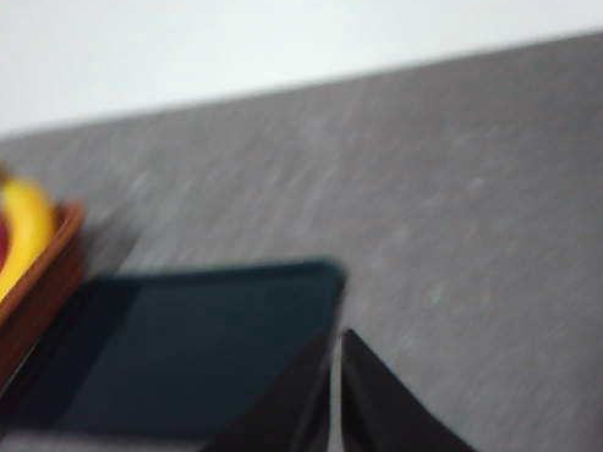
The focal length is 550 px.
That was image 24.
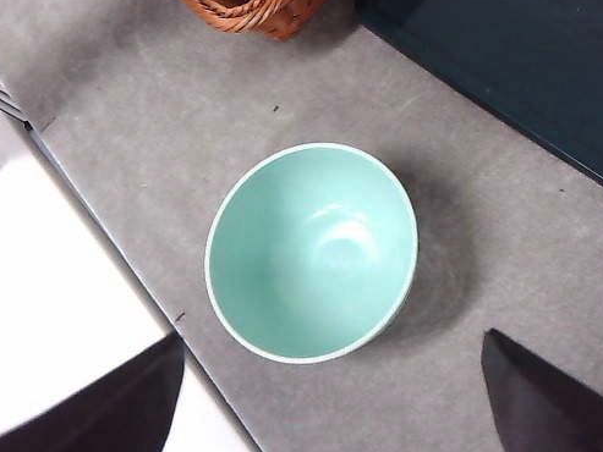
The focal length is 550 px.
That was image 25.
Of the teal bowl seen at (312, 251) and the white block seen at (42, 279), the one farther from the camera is the white block.
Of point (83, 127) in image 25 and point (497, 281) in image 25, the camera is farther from point (83, 127) in image 25.
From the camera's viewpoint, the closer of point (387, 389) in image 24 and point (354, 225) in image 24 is point (387, 389) in image 24.
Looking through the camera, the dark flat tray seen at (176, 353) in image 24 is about 43.9 cm away.
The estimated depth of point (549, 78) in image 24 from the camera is 57.7 cm.
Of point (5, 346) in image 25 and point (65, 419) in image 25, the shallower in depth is point (65, 419) in image 25.
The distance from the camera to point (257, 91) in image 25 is 41.1 cm.
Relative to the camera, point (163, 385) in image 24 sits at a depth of 41.9 cm.
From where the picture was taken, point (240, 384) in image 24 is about 39.5 cm away.
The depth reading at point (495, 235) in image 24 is 42.9 cm.
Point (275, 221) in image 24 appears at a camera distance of 53.3 cm.
